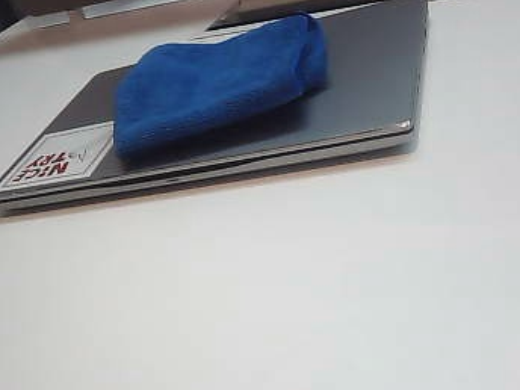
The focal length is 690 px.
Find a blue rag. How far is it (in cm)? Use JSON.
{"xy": [186, 91], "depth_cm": 50.0}
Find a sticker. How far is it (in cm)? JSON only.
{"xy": [61, 156], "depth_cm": 54.0}
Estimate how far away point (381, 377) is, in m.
0.28
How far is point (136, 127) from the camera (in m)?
0.48
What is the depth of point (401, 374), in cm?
27.4
